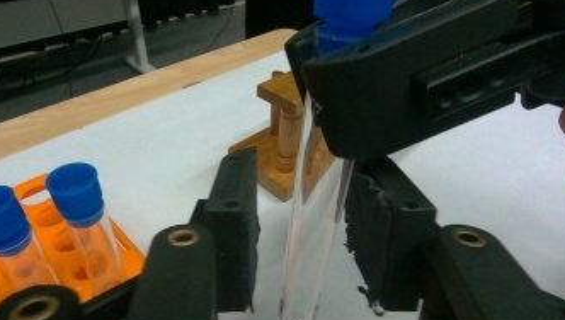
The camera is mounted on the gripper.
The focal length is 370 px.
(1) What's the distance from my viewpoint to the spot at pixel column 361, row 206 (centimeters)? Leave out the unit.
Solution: 8.7
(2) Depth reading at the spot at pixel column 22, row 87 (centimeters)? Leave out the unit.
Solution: 160.8
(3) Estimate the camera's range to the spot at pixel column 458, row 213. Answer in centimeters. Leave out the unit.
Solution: 28.4
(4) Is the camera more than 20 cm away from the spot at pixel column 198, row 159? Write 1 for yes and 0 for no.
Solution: 1
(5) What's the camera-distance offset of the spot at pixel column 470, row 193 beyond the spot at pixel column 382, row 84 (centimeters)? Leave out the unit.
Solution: 24.0
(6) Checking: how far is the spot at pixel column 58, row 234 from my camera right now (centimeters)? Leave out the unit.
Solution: 18.8
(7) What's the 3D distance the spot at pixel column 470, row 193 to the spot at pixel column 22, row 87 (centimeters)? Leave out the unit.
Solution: 188.5
